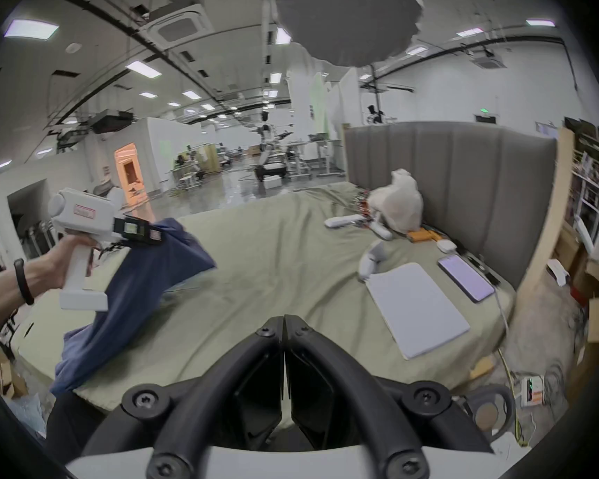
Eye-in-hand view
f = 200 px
[request] Is the distance from the camera to the point at [451, 301] greater than the distance to the point at [241, 180]?
[reply] no
[request] Depth reading at the point at [232, 192], in m?
[reply] 3.90
[request] Identify whichever of the point at [269, 253] and the point at [131, 180] lies farther from the camera.
[reply] point at [131, 180]
[request] In this picture, how far from the camera is the point at [148, 209], in m?
[reply] 4.19
[request] Depth estimate for the point at [197, 187], please. In m, please.
[reply] 5.26
[request] I want to know how far the point at [148, 209] is from the point at [241, 180]. In m, please.
[reply] 2.66
